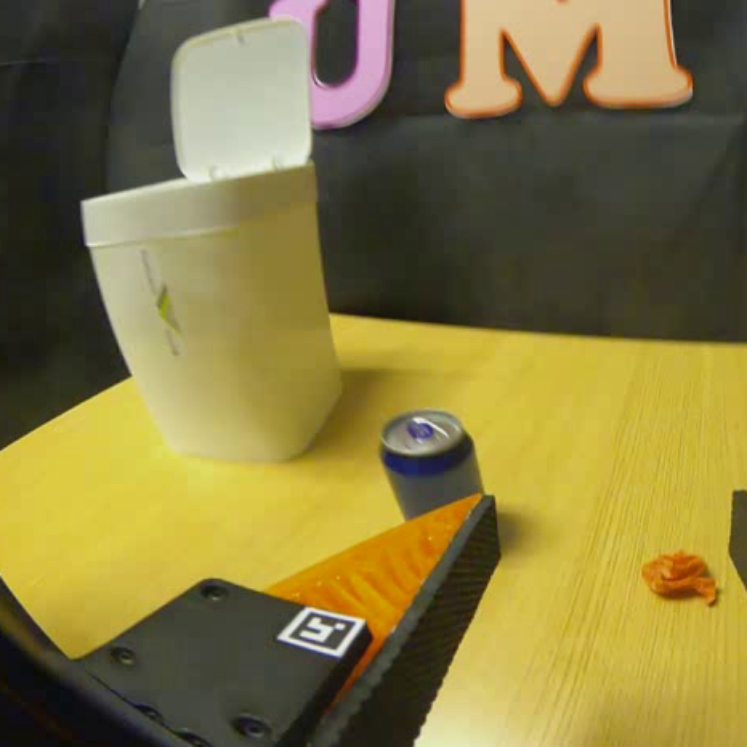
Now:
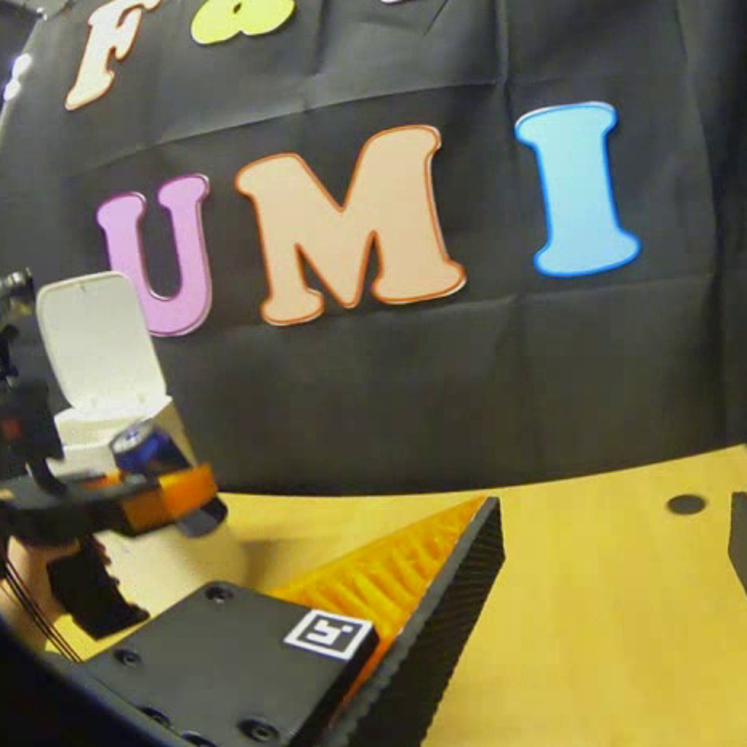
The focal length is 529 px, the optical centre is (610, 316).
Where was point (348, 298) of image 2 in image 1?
[553, 93]
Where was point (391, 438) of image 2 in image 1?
[570, 260]
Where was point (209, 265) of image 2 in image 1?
[392, 51]
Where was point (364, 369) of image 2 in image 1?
[553, 179]
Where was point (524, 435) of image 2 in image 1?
[726, 280]
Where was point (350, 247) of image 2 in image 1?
[566, 39]
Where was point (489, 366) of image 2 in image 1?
[706, 192]
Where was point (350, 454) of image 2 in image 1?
[514, 273]
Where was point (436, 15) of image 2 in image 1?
out of view
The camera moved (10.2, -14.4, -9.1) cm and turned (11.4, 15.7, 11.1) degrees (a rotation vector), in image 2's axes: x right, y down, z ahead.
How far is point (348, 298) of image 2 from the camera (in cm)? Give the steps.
Same point in image 1: (553, 93)
Lens distortion: too large to triangulate
Depth ~ 77.9 cm
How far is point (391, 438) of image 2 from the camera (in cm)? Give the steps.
Same point in image 1: (570, 260)
Lens distortion: too large to triangulate
Depth ~ 80.9 cm
